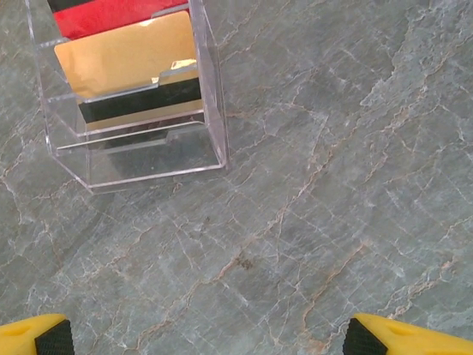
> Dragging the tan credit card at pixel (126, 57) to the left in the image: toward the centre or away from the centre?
Away from the centre.
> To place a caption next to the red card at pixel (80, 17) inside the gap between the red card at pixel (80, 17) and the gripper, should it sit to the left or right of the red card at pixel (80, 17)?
Right.
